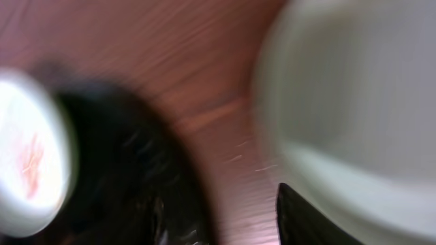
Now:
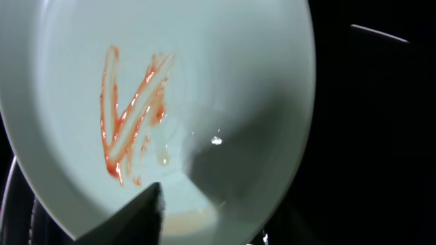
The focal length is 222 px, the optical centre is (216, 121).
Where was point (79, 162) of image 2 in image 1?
[17, 193]
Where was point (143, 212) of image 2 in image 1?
on the gripper
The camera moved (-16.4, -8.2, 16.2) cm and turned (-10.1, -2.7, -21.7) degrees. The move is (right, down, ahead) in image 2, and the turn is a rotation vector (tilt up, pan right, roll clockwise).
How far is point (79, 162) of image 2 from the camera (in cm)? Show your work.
Same point in image 1: (17, 193)
Lens distortion: small
Without the rotation = (17, 193) rotated by (10.1, 2.7, 21.7) degrees = (32, 79)
Parallax in y = 79 - 162 = -83 px
Pixels from centre = 79 - 121 = -42 px
Depth = (focal length · move down - pixels from centre · move ahead) / parallax = (222 · (-8.2) - (-42) · 16.2) / (-83) = (-1820.4 - (-680.4)) / (-83) = -1140 / (-83) = 13.7 cm
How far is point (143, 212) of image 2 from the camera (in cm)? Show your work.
Same point in image 1: it moves with the camera, so can't triangulate
Depth ≈ 6.9 cm
